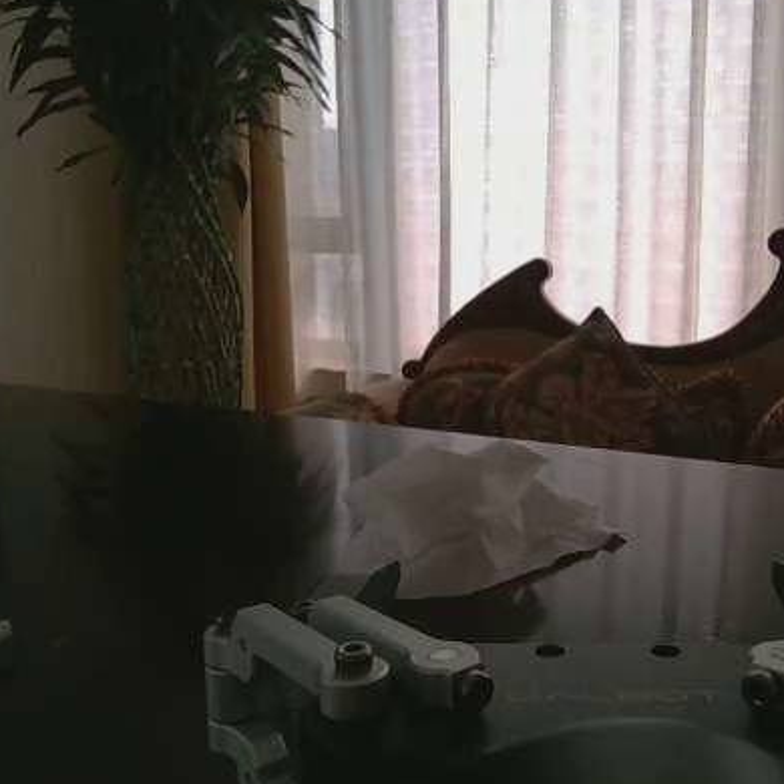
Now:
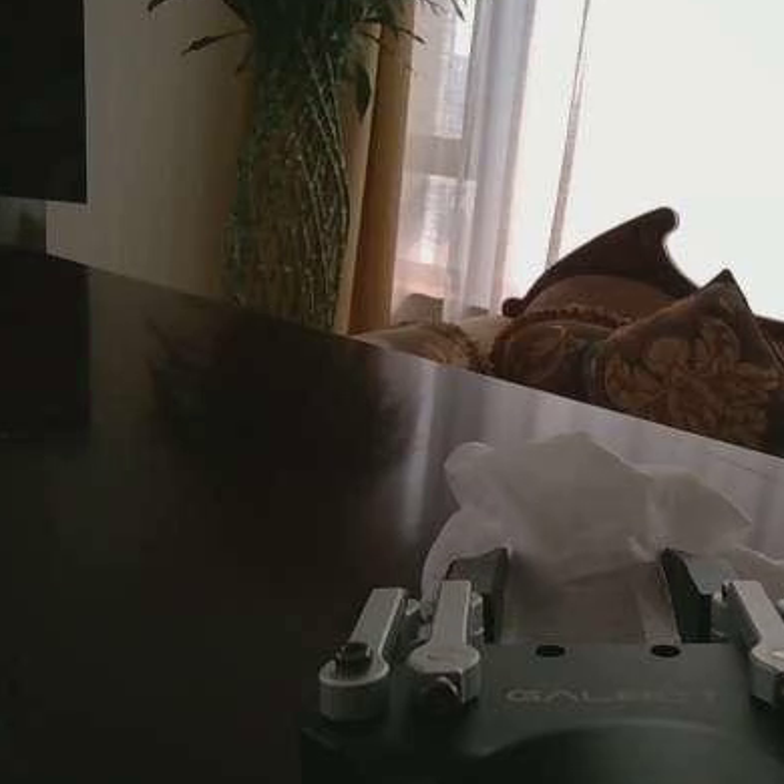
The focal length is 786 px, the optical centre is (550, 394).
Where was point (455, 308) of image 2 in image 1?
[357, 377]
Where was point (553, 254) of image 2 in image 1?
[443, 315]
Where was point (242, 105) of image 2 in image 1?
[119, 211]
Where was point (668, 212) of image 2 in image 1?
[541, 262]
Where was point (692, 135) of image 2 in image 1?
[555, 189]
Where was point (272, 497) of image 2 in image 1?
[234, 525]
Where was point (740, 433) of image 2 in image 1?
[630, 450]
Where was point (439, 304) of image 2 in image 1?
[341, 376]
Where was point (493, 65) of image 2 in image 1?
[362, 146]
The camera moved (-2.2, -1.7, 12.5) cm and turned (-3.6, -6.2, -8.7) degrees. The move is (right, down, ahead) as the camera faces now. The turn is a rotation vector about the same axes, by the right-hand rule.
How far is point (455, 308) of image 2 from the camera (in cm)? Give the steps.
Match in image 1: (357, 377)
Lens distortion: small
Corrected for the turn = (357, 377) rotated by (3.6, 6.2, 8.7) degrees = (453, 306)
Disparity in x = 453 − 455 = -2 px, too small to triangulate
Depth ≈ 259.8 cm
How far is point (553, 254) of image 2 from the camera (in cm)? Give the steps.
Match in image 1: (443, 315)
Lens distortion: small
Corrected for the turn = (443, 315) rotated by (3.6, 6.2, 8.7) degrees = (545, 257)
Disparity in x = 545 − 553 = -8 px, too small to triangulate
Depth ≈ 236.9 cm
